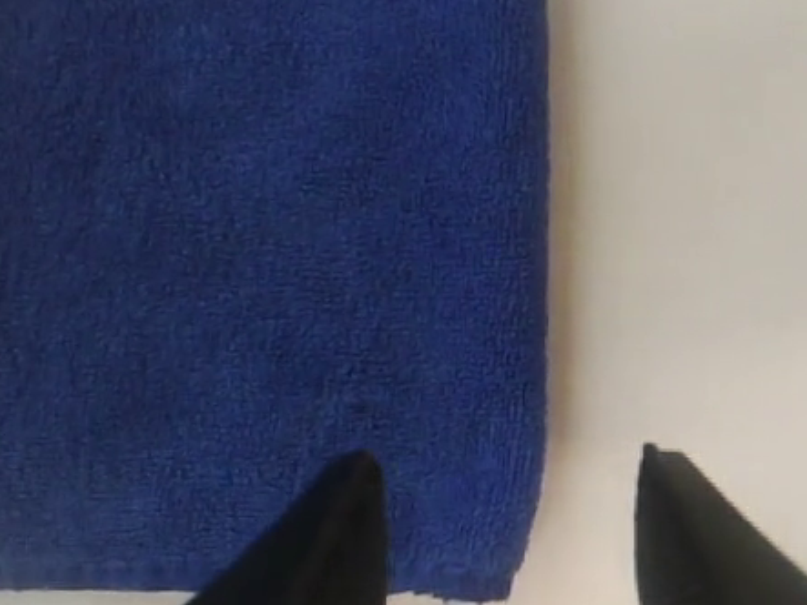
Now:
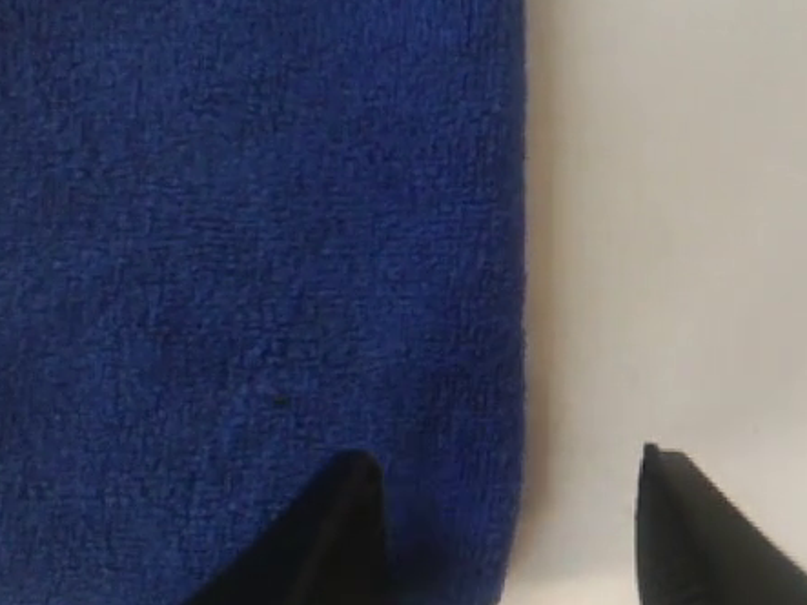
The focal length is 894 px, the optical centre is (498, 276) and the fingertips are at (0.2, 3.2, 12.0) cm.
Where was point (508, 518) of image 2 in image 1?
[532, 501]
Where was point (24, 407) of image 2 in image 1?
[175, 408]
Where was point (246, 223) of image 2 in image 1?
[338, 273]
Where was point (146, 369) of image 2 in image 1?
[264, 382]
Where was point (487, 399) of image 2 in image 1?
[517, 409]
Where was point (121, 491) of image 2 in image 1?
[243, 473]
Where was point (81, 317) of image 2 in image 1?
[218, 343]
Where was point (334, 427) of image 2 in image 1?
[401, 429]
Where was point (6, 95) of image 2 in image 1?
[168, 180]
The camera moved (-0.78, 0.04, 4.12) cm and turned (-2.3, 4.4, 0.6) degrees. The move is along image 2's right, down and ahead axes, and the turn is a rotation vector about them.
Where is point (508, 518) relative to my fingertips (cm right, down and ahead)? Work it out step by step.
Same point in image 1: (532, 501)
Lens distortion: small
Without the rotation = (532, 501) rotated by (2.3, -4.4, -0.6) degrees = (465, 463)
Disparity in y = 463 - 518 = -55 px
Pixels from centre = 463 - 276 = 187 px
Depth = (focal length * move down - pixels from centre * move ahead) / disparity = (894 * 0.04 - 187 * 4.12) / (-55) = (35.76 - 770.44) / (-55) = -734.68 / (-55) = 13.4 cm
Right of the camera = (x - centre x) * depth / focal length = (508 - 498) * 13.4 / 894 = 0.1 cm
Down from the camera = (y - centre y) * depth / focal length = (518 - 276) * 13.4 / 894 = 3.6 cm
From the fingertips = (right, down, depth) - fingertips = (0.1, 3.6, 13.4) - (0.2, 3.2, 12.0) = (-0.1, 0.4, 1.4) cm
Between the fingers? maybe
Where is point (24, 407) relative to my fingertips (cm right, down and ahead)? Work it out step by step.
Same point in image 1: (175, 408)
Lens distortion: small
Without the rotation = (175, 408) rotated by (2.3, -4.4, -0.6) degrees = (98, 379)
Disparity in x = 98 - 24 = 74 px
Pixels from centre = 98 - 498 = -400 px
Depth = (focal length * move right - pixels from centre * move ahead) / disparity = (894 * (-0.78) - (-400) * 4.12) / 74 = (-697.32 - (-1648)) / 74 = 950.68 / 74 = 12.8 cm
Right of the camera = (x - centre x) * depth / focal length = (24 - 498) * 12.8 / 894 = -6.8 cm
Down from the camera = (y - centre y) * depth / focal length = (407 - 276) * 12.8 / 894 = 1.9 cm
From the fingertips = (right, down, depth) - fingertips = (-6.8, 1.9, 12.8) - (0.2, 3.2, 12.0) = (-7.0, -1.3, 0.8) cm
Between the fingers? no
